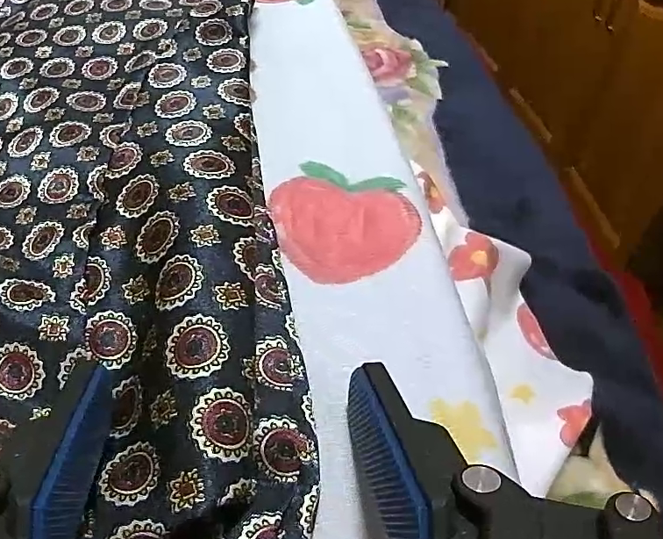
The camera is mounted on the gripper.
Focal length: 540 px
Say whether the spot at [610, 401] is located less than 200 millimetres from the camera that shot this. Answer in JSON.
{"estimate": false}
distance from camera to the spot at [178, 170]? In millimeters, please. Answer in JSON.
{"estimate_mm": 159}
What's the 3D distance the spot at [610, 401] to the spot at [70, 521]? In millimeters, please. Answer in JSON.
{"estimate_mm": 469}
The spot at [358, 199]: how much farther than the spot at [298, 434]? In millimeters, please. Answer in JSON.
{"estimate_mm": 61}
